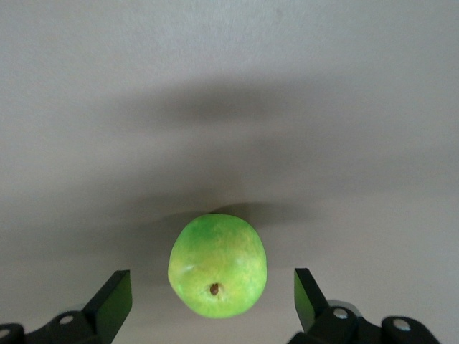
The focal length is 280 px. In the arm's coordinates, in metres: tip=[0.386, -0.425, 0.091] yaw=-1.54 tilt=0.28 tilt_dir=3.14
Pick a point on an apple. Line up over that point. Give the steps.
Apple: at (217, 264)
Going straight down, the gripper lands at: (219, 197)
Offset right in the image: about 0.000 m
Offset up in the image: about -0.025 m
Image right, in the arm's axes = (cos(yaw), sin(yaw)) = (cos(-1.54), sin(-1.54)) = (0.031, -1.000)
Image up, in the arm's axes = (-sin(yaw), cos(yaw)) = (1.000, 0.031)
Move = offset right * image right + offset up * image up = 0.000 * (0.031, -1.000) + (-0.025) * (1.000, 0.031) = (-0.025, -0.001) m
New position = tip + move = (0.386, -0.425) + (-0.025, -0.001) = (0.361, -0.426) m
Length of the move = sqrt((-0.025)^2 + (-0.001)^2) = 0.025 m
Lined up to begin with (within 0.02 m)? 0.025 >= 0.02, so no
